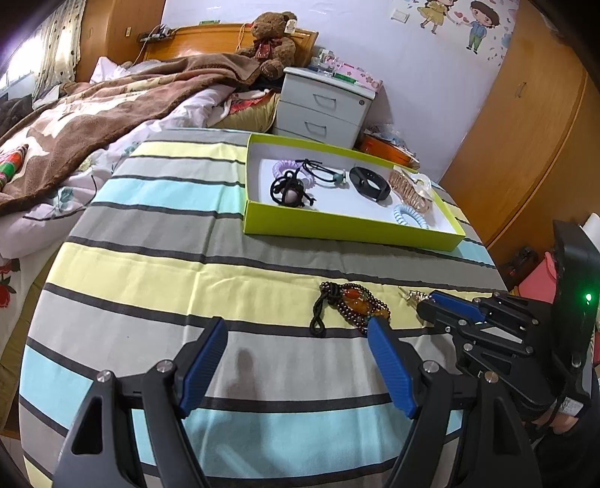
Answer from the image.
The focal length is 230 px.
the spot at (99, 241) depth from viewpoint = 0.149 m
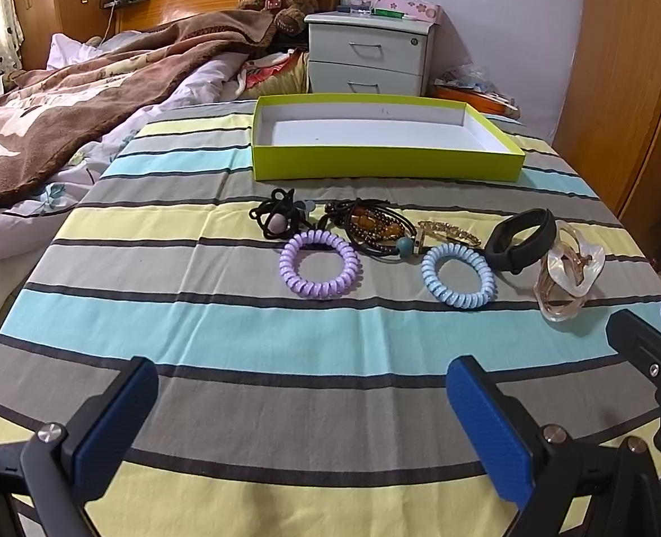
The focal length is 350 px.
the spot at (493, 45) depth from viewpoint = 1.128 m
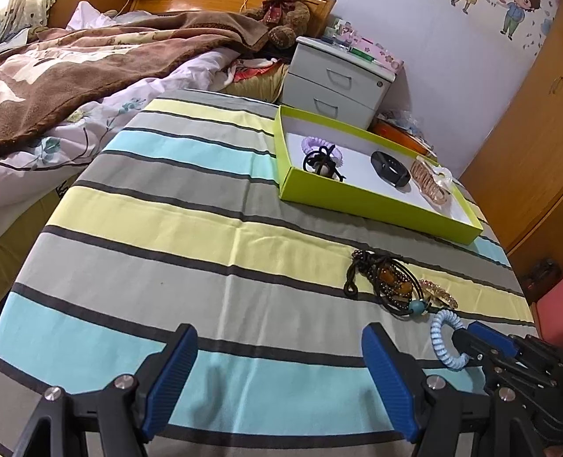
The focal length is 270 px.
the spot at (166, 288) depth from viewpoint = 0.151 m
